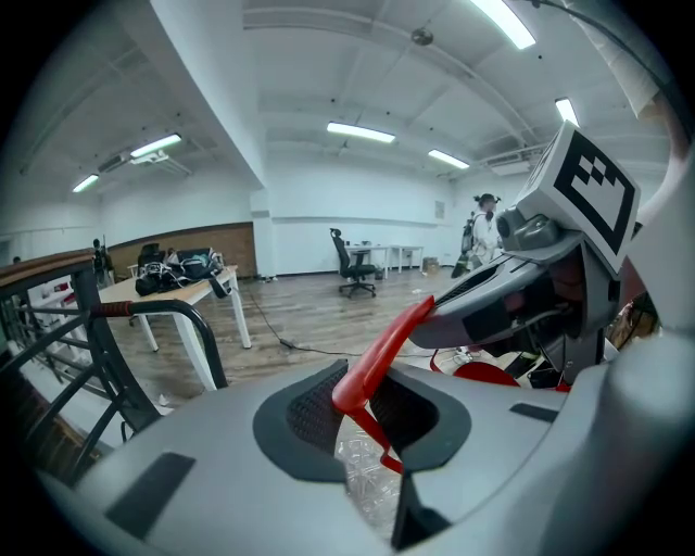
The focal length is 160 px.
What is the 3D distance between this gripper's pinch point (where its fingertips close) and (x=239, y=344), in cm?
174.3

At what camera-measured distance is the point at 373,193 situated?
413.1cm

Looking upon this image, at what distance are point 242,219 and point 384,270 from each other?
144.00 inches

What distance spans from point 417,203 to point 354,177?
2056 millimetres

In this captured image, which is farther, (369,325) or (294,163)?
(294,163)

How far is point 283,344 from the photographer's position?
4.472ft

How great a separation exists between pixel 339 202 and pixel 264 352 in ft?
12.243

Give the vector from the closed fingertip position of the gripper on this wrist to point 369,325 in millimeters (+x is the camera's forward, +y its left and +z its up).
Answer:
(1685, -178, -471)

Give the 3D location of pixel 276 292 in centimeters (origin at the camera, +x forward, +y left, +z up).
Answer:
(287.5, 140.7, -26.8)

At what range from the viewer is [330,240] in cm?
417.8

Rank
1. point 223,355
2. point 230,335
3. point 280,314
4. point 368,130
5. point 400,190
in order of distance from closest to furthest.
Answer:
point 223,355 < point 230,335 < point 280,314 < point 368,130 < point 400,190

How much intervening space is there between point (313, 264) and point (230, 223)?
2292 millimetres

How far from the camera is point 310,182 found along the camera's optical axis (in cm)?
361.8

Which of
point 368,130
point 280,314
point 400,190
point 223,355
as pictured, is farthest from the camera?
point 400,190

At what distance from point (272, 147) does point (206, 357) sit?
14.731 ft

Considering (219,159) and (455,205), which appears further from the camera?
(455,205)

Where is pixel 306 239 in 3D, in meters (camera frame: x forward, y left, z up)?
(4.000, 1.156, 0.969)

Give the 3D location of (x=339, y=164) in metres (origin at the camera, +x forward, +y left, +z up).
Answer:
(3.687, 0.345, 2.866)

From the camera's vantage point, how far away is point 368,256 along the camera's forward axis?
14.495 ft

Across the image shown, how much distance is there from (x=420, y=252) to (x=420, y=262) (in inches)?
11.96

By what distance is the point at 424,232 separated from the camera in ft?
16.170

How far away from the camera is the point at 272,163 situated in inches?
126.75

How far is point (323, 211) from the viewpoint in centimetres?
390.1

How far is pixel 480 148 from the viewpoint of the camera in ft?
9.351

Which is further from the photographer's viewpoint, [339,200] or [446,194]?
[446,194]

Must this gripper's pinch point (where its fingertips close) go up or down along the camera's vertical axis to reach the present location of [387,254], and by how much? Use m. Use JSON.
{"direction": "up", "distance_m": 0.613}

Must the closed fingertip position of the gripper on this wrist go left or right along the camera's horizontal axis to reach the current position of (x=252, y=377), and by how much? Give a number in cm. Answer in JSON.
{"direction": "left", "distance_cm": 73.4}
